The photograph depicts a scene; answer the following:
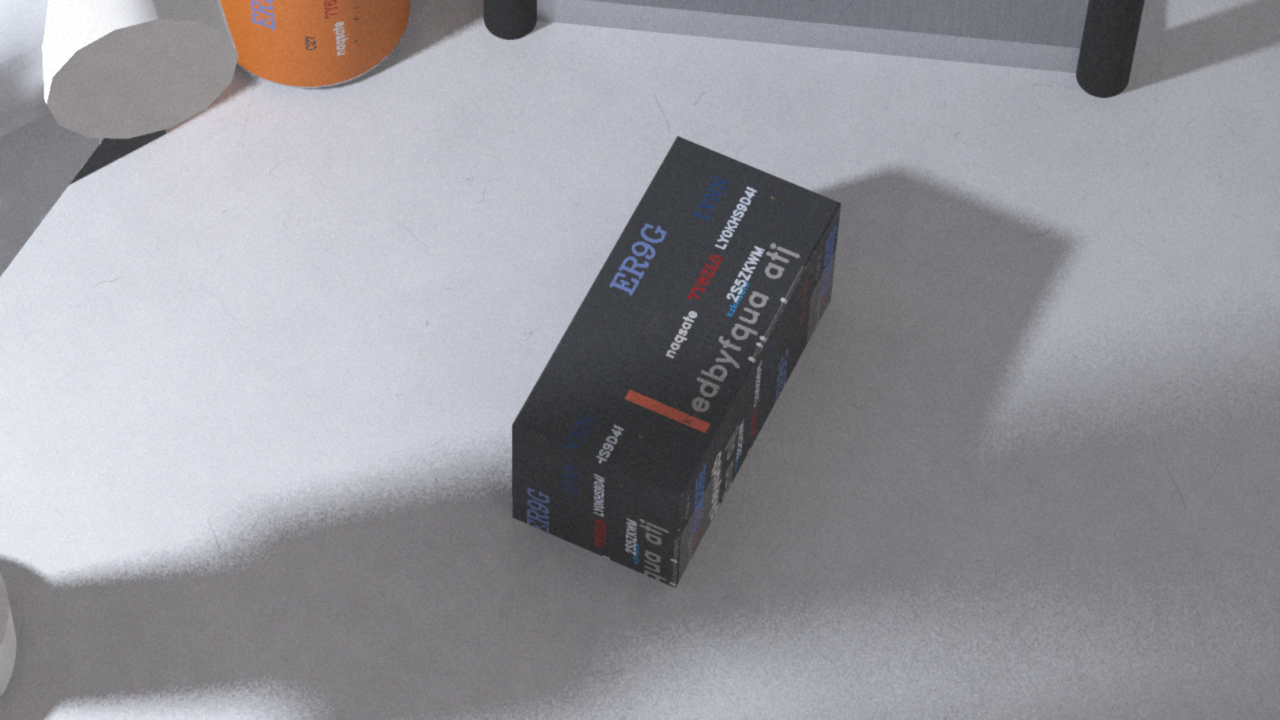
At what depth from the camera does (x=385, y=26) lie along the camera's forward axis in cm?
168.0

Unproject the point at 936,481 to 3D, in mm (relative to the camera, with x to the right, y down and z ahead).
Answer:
(103, 42, 1615)

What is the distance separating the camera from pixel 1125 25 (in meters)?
1.660

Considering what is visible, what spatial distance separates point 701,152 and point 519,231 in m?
0.091

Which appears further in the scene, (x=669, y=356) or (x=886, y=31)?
(x=886, y=31)

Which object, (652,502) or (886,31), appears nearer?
(652,502)

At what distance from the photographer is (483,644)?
5.181 ft

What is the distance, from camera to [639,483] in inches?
60.67

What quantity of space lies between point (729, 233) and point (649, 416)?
0.078 metres

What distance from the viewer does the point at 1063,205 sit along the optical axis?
5.494 ft

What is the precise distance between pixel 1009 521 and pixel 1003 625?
0.041 m

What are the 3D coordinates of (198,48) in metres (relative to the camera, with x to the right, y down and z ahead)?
(-0.121, -0.085, 1.274)

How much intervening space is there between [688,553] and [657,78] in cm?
20.3

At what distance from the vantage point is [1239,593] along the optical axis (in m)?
1.595

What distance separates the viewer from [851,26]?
169.4cm

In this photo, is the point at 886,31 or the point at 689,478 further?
the point at 886,31

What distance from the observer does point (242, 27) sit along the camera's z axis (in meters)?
1.668

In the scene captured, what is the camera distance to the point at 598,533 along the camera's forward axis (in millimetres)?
1584

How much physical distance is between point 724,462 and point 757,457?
0.037m

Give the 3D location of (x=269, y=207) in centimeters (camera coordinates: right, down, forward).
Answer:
(-13.3, -5.5, 166.7)
